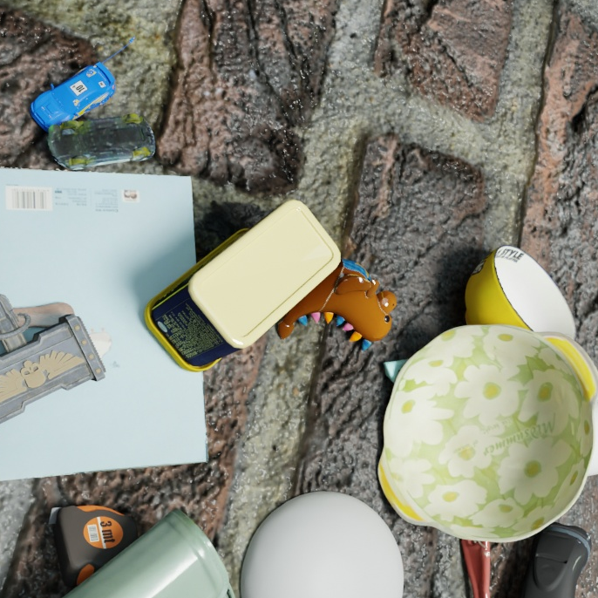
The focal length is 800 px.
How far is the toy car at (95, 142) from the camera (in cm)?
68.0
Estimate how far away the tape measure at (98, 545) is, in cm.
60.9
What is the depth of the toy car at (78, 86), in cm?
66.7
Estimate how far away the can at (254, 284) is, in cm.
65.5
